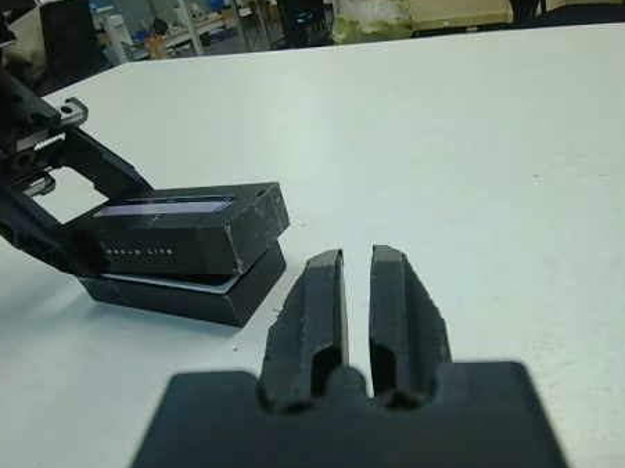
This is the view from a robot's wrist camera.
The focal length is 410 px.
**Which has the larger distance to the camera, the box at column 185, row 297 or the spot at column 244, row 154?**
the spot at column 244, row 154

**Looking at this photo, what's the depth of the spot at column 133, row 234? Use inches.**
around 8.4 inches

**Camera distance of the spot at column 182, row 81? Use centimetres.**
around 70.4 centimetres

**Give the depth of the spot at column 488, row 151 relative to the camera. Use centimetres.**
around 30.3 centimetres

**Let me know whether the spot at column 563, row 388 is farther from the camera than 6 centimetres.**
yes

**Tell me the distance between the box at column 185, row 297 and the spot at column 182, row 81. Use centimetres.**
around 58.0 centimetres

